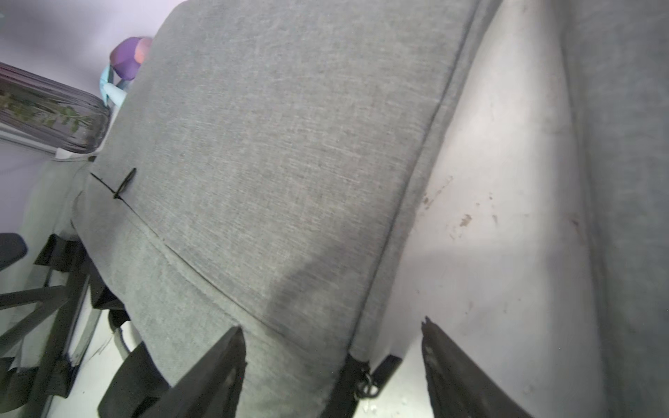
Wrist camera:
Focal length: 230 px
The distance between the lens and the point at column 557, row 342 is 0.097 m.
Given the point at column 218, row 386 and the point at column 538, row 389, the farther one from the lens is the point at column 538, row 389.
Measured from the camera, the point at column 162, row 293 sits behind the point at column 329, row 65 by 0.023 m.
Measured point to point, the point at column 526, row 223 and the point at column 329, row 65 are 0.126 m apart.
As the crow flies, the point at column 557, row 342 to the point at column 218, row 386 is 0.132 m.
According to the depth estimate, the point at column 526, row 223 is 0.110 m from the camera.
